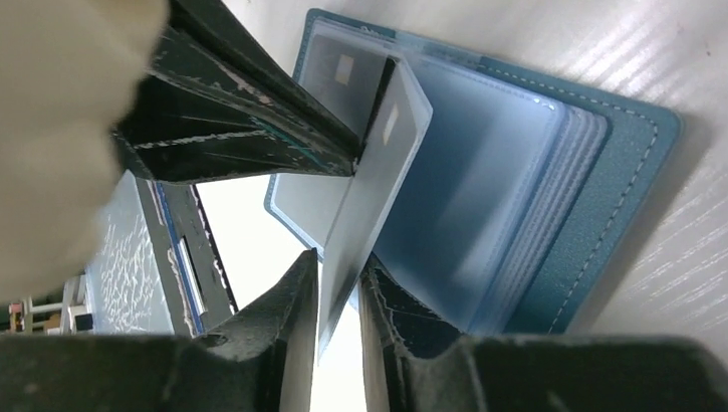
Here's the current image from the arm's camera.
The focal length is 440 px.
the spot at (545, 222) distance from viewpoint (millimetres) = 114
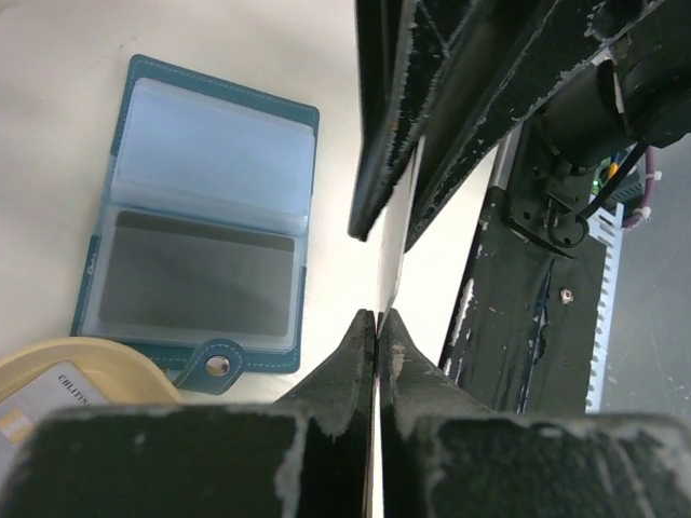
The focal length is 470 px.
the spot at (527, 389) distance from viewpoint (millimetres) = 292
